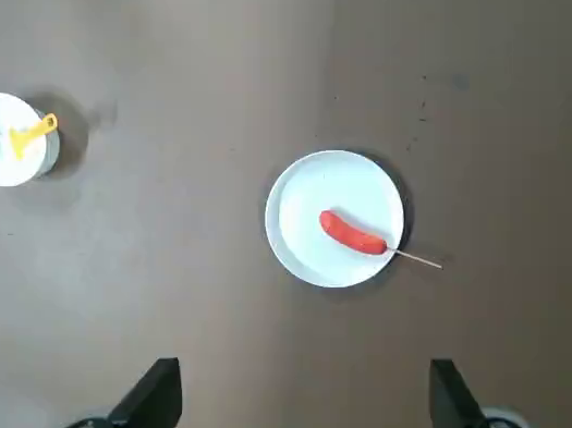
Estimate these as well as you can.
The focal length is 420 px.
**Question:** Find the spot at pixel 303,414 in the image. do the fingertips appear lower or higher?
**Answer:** Higher

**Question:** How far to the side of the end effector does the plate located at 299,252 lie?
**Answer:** Left by 1.5 in

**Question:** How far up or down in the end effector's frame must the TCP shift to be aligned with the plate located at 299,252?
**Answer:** Down by 1.8 in

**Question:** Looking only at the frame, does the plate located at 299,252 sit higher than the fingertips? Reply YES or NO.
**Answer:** YES

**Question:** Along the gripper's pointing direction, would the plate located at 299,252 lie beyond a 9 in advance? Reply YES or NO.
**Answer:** YES

